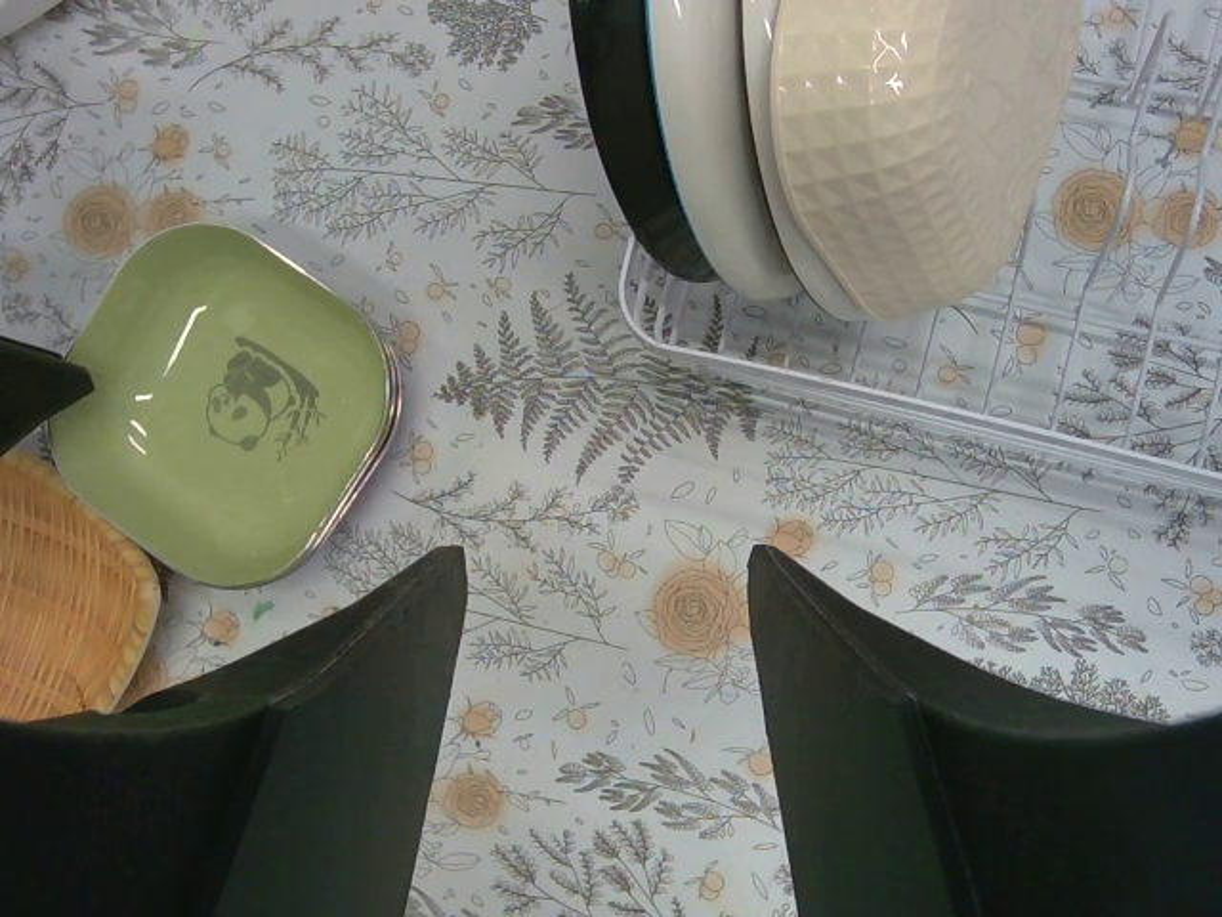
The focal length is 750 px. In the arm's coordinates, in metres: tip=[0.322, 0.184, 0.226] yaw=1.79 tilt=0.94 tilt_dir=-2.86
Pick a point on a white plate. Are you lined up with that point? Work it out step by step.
White plate: pixel (707, 153)
Where the gripper would land, going straight down: (652, 537)
Offset right in the image ≈ 0.023 m
Offset up in the image ≈ 0.113 m
Image right, in the arm's axes = (cos(yaw), sin(yaw)) = (cos(1.79), sin(1.79)) = (-0.217, 0.976)
Image up, in the arm's axes = (-sin(yaw), cos(yaw)) = (-0.976, -0.217)
Move = offset right * image right + offset up * image up = 0.023 * (-0.217, 0.976) + 0.113 * (-0.976, -0.217) = (-0.115, -0.002) m
New position = tip + move = (0.322, 0.184) + (-0.115, -0.002) = (0.207, 0.182) m
Distance to move = sqrt((-0.115)^2 + (-0.002)^2) = 0.115 m
Lined up (within 0.02 m)? 0.115 >= 0.02, so no
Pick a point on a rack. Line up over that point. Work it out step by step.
Rack: pixel (917, 392)
Where the gripper would land, going straight down: (652, 537)
Offset right in the image ≈ 0.125 m
Offset up in the image ≈ 0.068 m
Image right, in the arm's axes = (cos(yaw), sin(yaw)) = (cos(1.79), sin(1.79)) = (-0.217, 0.976)
Image up, in the arm's axes = (-sin(yaw), cos(yaw)) = (-0.976, -0.217)
Move = offset right * image right + offset up * image up = 0.125 * (-0.217, 0.976) + 0.068 * (-0.976, -0.217) = (-0.093, 0.107) m
New position = tip + move = (0.322, 0.184) + (-0.093, 0.107) = (0.229, 0.291) m
Distance to move = sqrt((-0.093)^2 + 0.107^2) = 0.142 m
Lined up before the move (within 0.02 m)? 0.142 >= 0.02, so no
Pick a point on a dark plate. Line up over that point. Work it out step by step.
Dark plate: pixel (621, 134)
Where the gripper would land, going straight down: (652, 537)
Offset right in the image ≈ -0.001 m
Offset up in the image ≈ 0.119 m
Image right, in the arm's axes = (cos(yaw), sin(yaw)) = (cos(1.79), sin(1.79)) = (-0.217, 0.976)
Image up, in the arm's axes = (-sin(yaw), cos(yaw)) = (-0.976, -0.217)
Move = offset right * image right + offset up * image up = -0.001 * (-0.217, 0.976) + 0.119 * (-0.976, -0.217) = (-0.116, -0.027) m
New position = tip + move = (0.322, 0.184) + (-0.116, -0.027) = (0.206, 0.157) m
Distance to move = sqrt((-0.116)^2 + (-0.027)^2) = 0.119 m
Lined up before the move (within 0.02 m)? 0.119 >= 0.02, so no
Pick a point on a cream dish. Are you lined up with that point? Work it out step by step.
Cream dish: pixel (917, 134)
Where the gripper would land, going straight down: (652, 537)
Offset right in the image ≈ 0.078 m
Offset up in the image ≈ 0.110 m
Image right, in the arm's axes = (cos(yaw), sin(yaw)) = (cos(1.79), sin(1.79)) = (-0.217, 0.976)
Image up, in the arm's axes = (-sin(yaw), cos(yaw)) = (-0.976, -0.217)
Move = offset right * image right + offset up * image up = 0.078 * (-0.217, 0.976) + 0.110 * (-0.976, -0.217) = (-0.124, 0.052) m
New position = tip + move = (0.322, 0.184) + (-0.124, 0.052) = (0.198, 0.236) m
Distance to move = sqrt((-0.124)^2 + 0.052^2) = 0.134 m
Lined up (within 0.02 m)? 0.134 >= 0.02, so no
